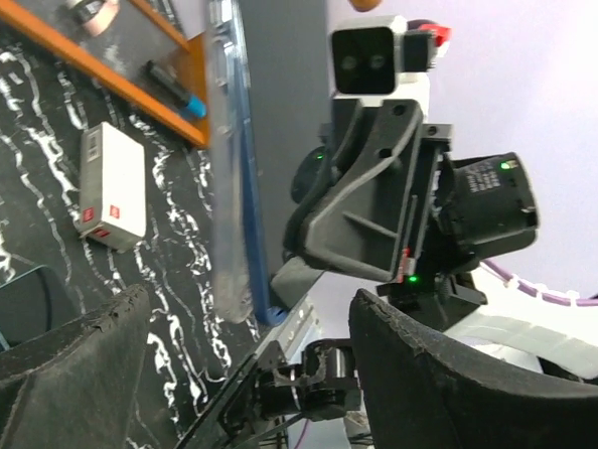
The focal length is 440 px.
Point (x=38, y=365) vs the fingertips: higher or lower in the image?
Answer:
lower
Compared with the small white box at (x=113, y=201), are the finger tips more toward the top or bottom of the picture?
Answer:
bottom
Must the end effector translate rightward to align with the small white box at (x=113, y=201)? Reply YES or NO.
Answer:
NO
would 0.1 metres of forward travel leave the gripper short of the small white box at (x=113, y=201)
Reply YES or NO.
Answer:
YES
